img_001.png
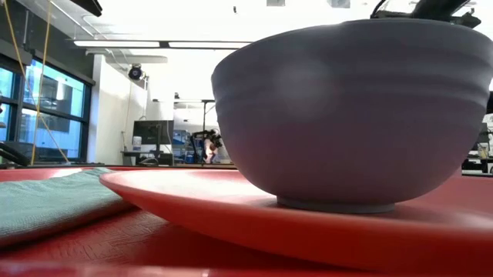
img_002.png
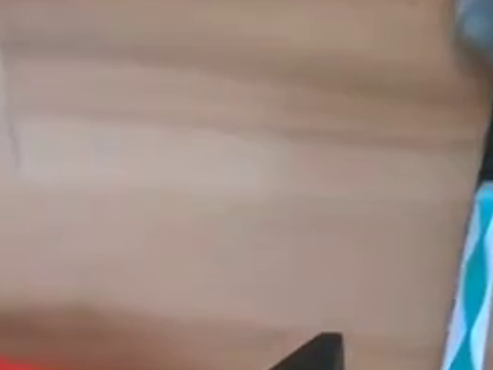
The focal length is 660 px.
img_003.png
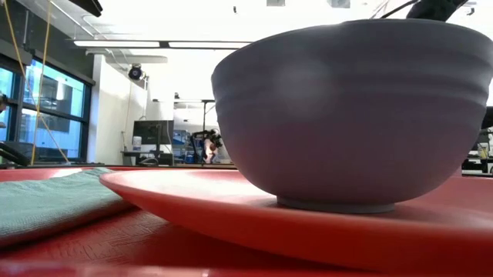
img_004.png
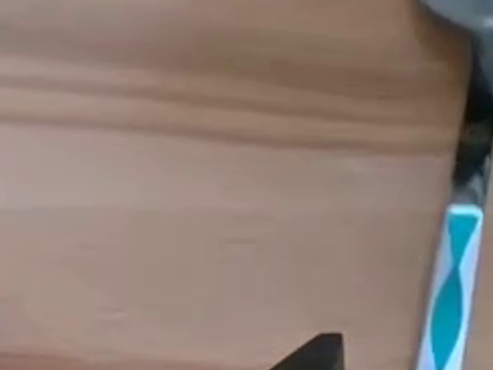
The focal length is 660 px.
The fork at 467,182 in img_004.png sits 11.5 centimeters from the camera.
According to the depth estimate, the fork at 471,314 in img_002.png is 15.2 centimeters from the camera.
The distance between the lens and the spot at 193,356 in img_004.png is 14.4 centimeters.
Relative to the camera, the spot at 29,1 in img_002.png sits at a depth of 17.6 centimeters.
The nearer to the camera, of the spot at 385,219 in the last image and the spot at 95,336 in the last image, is the spot at 385,219 in the last image.
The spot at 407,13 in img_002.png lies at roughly 14.6 centimeters from the camera.
